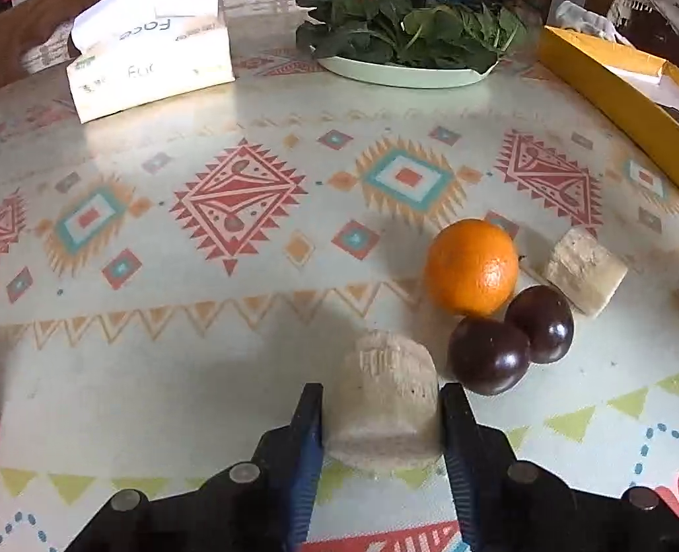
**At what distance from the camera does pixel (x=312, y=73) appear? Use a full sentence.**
The distance between the lens and pixel (x=312, y=73) is 32.0 cm.

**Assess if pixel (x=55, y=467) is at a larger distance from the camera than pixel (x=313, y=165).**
No

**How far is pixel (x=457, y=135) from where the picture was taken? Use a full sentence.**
The image puts pixel (x=457, y=135) at a depth of 24.9 cm.

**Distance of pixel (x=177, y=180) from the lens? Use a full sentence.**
The distance from the camera to pixel (x=177, y=180) comes out to 22.0 cm.

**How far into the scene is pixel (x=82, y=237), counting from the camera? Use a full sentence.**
Pixel (x=82, y=237) appears at a camera distance of 19.2 cm.

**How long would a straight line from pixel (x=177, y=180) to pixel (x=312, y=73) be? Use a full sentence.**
As the crow flies, pixel (x=177, y=180) to pixel (x=312, y=73) is 17.0 cm.

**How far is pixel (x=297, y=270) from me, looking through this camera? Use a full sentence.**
The z-distance from the camera to pixel (x=297, y=270) is 17.2 cm.

